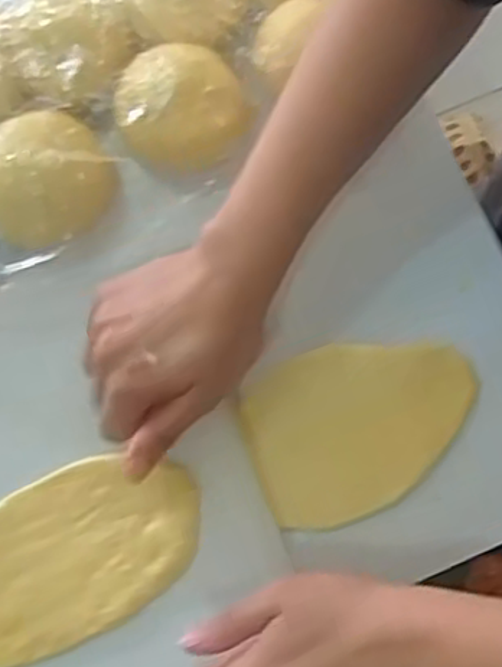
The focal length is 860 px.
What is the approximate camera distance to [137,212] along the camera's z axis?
470mm

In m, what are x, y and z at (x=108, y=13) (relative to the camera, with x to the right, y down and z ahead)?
(-0.076, -0.175, 0.470)

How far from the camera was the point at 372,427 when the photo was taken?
0.451 meters

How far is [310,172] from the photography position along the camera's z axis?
1.389ft

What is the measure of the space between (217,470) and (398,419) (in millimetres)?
98

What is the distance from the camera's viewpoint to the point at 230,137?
18.42 inches

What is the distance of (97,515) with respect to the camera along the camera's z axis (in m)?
0.461

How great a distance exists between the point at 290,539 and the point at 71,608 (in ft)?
0.376

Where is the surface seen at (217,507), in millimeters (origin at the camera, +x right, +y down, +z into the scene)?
(-16, 89, 454)

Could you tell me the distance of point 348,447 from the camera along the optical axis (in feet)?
1.480

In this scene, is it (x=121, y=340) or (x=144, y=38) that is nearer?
(x=121, y=340)

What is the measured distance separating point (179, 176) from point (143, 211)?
0.027 metres

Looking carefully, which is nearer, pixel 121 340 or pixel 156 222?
pixel 121 340

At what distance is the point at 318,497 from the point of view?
0.448 meters

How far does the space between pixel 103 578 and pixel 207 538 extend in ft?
0.181

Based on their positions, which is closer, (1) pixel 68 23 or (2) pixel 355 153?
(2) pixel 355 153

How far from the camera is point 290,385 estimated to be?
45.9cm

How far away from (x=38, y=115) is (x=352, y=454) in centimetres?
24.3

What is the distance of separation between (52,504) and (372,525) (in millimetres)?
166

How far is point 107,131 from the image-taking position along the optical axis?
1.514 ft

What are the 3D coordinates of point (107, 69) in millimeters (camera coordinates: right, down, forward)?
(-76, -143, 467)
